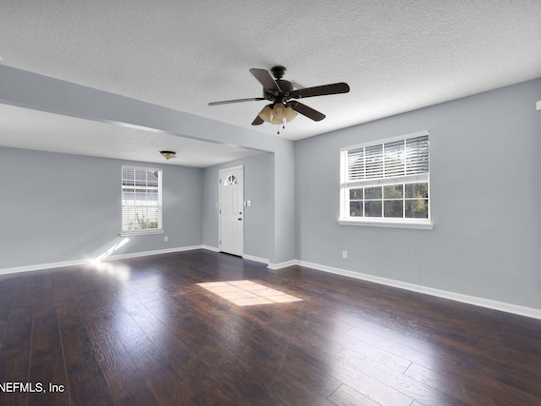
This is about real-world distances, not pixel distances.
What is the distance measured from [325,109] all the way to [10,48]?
3.20 m

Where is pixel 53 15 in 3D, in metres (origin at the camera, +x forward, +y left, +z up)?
(1.77, 1.48, 1.28)

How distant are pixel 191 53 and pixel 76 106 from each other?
146 cm

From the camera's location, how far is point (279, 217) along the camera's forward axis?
4.99 m

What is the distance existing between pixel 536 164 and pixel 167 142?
4984 mm

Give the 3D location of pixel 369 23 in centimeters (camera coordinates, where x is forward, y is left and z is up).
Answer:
(194, -71, 130)

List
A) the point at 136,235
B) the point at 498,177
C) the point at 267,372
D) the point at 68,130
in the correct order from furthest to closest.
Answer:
the point at 136,235
the point at 68,130
the point at 498,177
the point at 267,372

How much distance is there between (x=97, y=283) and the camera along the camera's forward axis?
13.3ft

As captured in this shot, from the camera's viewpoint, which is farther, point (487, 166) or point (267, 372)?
point (487, 166)

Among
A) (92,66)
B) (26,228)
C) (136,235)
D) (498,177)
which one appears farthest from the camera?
(136,235)

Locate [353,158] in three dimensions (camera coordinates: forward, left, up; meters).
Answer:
(4.44, -1.37, 0.74)

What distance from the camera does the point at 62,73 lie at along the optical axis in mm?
2514

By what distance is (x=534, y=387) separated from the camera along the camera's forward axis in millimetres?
1788

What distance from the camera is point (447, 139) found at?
3.39 m

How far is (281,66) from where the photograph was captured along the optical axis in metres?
2.47

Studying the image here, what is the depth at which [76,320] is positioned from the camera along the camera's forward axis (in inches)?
107

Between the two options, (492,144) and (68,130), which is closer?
(492,144)

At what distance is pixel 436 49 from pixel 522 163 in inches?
65.4

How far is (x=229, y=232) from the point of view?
6.63 meters

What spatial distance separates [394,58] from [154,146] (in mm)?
4272

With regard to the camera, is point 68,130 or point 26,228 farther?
point 26,228

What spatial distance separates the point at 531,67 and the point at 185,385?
4035 millimetres

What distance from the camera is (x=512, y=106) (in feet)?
9.66
